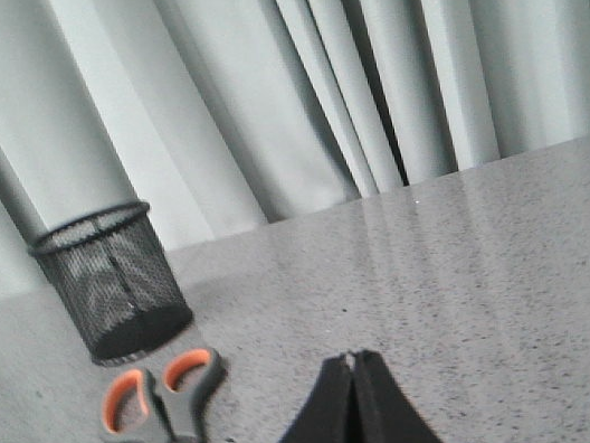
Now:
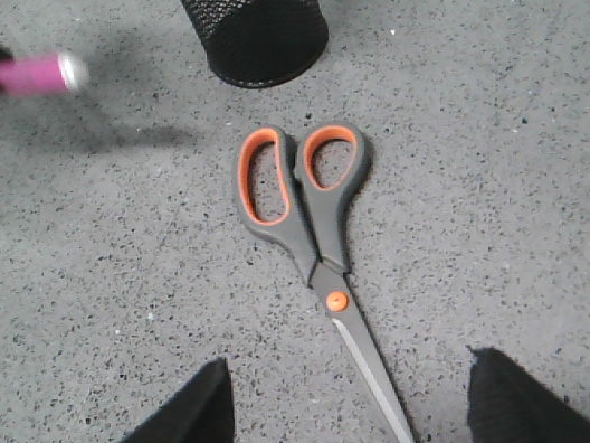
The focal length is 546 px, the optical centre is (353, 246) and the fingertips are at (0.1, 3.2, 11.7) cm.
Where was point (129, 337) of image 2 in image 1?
out of view
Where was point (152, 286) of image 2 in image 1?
out of view
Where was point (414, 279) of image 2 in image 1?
[264, 428]
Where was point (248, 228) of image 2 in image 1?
out of view
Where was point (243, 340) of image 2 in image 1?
out of view
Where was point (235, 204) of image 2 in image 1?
[99, 436]
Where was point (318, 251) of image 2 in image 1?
[172, 434]
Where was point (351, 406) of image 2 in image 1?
out of view
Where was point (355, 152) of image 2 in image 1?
[209, 361]
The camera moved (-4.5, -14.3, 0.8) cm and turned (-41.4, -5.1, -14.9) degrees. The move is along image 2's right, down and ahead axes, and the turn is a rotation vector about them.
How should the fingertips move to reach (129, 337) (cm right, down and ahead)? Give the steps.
Match in image 1: out of view, so can't triangulate
Depth ≈ 27.9 cm
Right of the camera = (x - centre x) × depth / focal length = (129 - 353) × 27.9 / 546 = -11.4 cm
Down from the camera = (y - centre y) × depth / focal length = (337 - 246) × 27.9 / 546 = 4.7 cm
Offset = (right, down, depth) - fingertips = (-11.4, 4.7, 27.9) - (0.1, 3.2, 11.7) = (-11.5, 1.5, 16.2) cm
Between the fingers? no
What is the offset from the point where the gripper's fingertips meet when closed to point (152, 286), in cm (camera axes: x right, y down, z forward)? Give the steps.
Match in image 1: out of view, so can't triangulate
Depth ≈ 29.1 cm
Right of the camera = (x - centre x) × depth / focal length = (152 - 353) × 29.1 / 546 = -10.7 cm
Down from the camera = (y - centre y) × depth / focal length = (286 - 246) × 29.1 / 546 = 2.1 cm
Offset = (right, down, depth) - fingertips = (-10.7, 2.1, 29.1) - (0.1, 3.2, 11.7) = (-10.8, -1.1, 17.4) cm
Between the fingers? no
